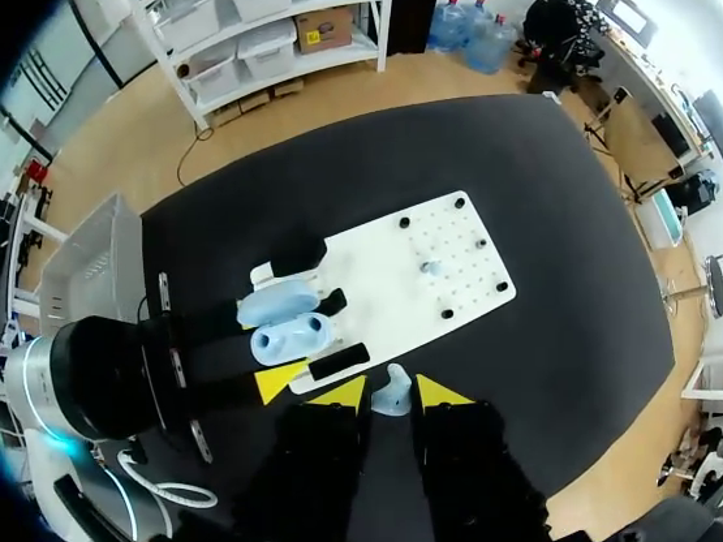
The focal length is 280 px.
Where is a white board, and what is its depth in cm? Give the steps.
Pixel: (397, 301)
Endpoints: (360, 225), (408, 351)
Span in the image = √((408 - 360)² + (351 - 225)²) = 135 px
Physical span ≈ 15.8 cm
Depth = focal length × physical span / span in the image = 280 × 15.8 / 135 = 32.8 cm
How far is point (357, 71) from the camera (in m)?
1.332
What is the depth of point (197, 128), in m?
1.155
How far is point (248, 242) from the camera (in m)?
0.314
